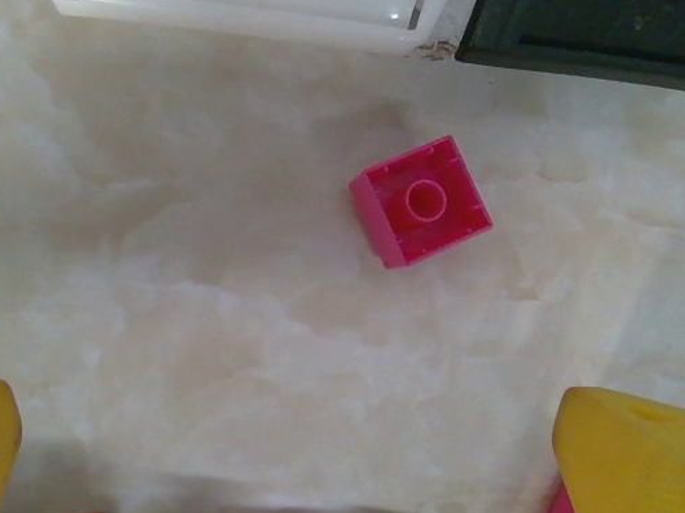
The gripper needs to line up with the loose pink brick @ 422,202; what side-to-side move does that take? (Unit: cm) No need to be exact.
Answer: right: 4 cm
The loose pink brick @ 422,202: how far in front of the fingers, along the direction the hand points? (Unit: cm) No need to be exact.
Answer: 9 cm
